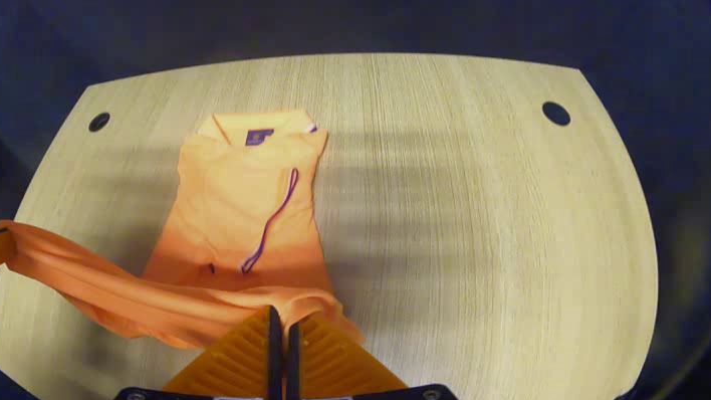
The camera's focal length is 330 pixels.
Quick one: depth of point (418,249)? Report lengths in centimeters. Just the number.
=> 35.0
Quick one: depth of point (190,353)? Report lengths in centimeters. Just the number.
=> 27.6
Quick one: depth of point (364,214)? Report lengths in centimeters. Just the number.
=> 37.4
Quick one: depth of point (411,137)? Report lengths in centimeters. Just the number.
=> 43.3
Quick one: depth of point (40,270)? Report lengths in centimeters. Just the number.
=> 11.8
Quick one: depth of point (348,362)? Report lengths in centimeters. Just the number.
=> 10.3
